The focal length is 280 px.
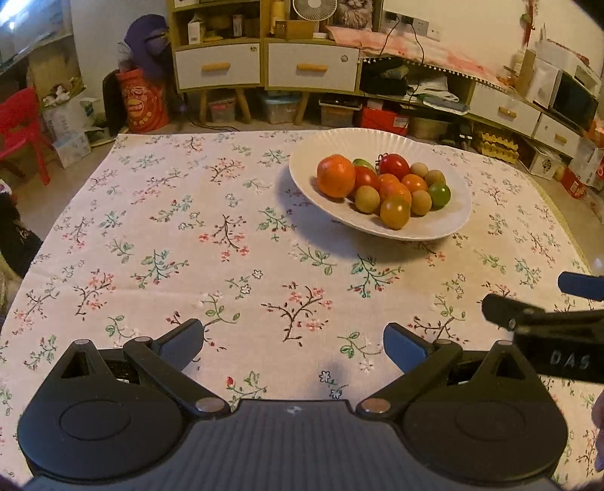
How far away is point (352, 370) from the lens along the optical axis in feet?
0.64

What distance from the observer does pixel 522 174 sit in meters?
0.40

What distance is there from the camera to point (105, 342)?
195 millimetres

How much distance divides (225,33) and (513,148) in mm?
1541

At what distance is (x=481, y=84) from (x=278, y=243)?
1.29m

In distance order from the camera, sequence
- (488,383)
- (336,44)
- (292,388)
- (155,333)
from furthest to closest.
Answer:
(336,44) > (155,333) > (292,388) > (488,383)

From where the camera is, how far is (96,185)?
0.33 metres

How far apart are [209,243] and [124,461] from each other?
0.24 meters

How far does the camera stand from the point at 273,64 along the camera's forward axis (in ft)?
3.05

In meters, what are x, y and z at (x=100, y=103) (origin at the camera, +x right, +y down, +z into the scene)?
(-1.045, -0.841, 1.083)

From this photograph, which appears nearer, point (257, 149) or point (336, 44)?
point (257, 149)

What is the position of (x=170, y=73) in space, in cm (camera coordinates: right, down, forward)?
(-57.0, -85.7, 100.1)

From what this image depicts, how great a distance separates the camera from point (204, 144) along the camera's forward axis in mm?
396

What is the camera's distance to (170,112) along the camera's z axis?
3.924 feet

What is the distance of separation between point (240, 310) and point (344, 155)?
0.23 metres

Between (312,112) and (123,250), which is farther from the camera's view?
(312,112)

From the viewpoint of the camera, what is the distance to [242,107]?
1.11 m

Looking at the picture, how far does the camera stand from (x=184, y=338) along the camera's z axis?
0.12 metres

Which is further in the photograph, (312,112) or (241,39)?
(312,112)

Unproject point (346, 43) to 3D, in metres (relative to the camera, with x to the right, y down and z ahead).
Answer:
(0.206, -0.841, 0.847)

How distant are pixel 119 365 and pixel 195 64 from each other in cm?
123.2

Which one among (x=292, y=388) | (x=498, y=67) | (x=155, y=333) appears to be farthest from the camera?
(x=498, y=67)

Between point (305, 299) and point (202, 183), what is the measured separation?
19.9 cm
